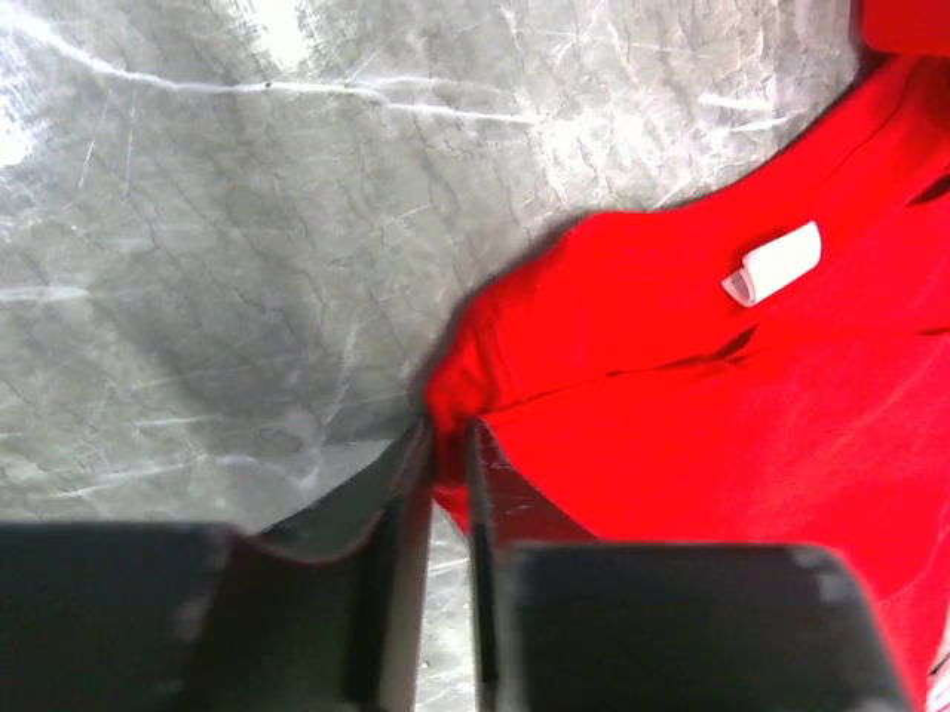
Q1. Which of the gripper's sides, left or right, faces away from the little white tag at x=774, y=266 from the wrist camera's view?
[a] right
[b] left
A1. [b]

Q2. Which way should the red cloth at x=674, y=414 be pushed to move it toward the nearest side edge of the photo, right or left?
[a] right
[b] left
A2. [a]

